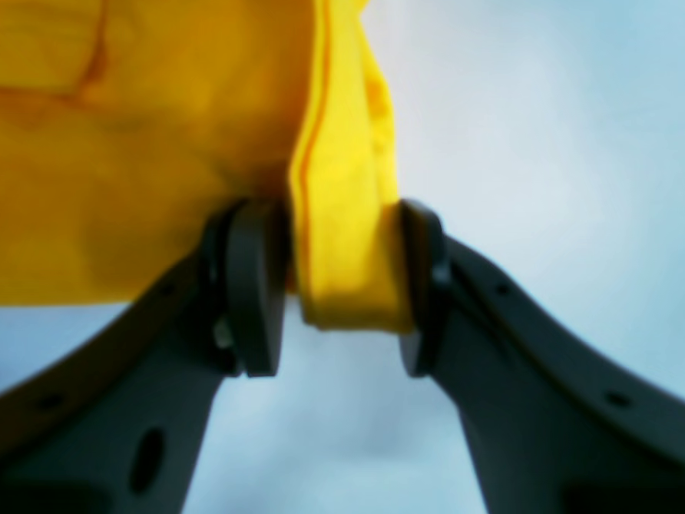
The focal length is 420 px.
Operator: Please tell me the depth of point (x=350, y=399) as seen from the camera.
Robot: That's 13.8cm.
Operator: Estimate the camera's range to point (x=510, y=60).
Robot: Its depth is about 12.0cm.
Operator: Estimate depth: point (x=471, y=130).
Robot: The camera is 12.5cm from point (x=471, y=130).
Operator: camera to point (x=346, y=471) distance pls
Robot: I'd estimate 14.3cm.
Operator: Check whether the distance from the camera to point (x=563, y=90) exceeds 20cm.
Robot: No
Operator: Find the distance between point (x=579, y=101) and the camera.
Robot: The depth is 12.2cm.
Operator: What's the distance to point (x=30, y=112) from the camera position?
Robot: It's 11.0cm away.
